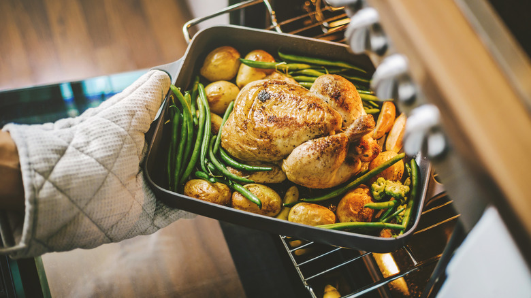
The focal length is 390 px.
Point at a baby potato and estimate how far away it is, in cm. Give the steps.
Position in the image: (263, 196)
Endpoints: (232, 198), (281, 203)
Span in the image = √((281 − 232)² + (203 − 198)²) = 49 px
Physical span ≈ 5.9 cm
Distance = focal length × physical span / span in the image = 390 × 5.9 / 49 = 47.0 cm
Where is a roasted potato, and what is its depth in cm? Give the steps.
Position in the image: (261, 175)
Endpoints: (227, 169), (286, 177)
Span in the image = √((286 − 227)² + (177 − 169)²) = 60 px
Physical span ≈ 7.5 cm
Distance = focal length × physical span / span in the image = 390 × 7.5 / 60 = 48.8 cm
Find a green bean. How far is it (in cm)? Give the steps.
Position in the image: (357, 180)
Endpoints: (286, 206), (405, 154)
Span in the image = √((405 − 286)² + (206 − 154)²) = 130 px
Physical span ≈ 15.7 cm
Distance = focal length × physical span / span in the image = 390 × 15.7 / 130 = 47.1 cm
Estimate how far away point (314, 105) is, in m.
0.453
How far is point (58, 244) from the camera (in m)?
0.394
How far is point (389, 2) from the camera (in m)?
0.253
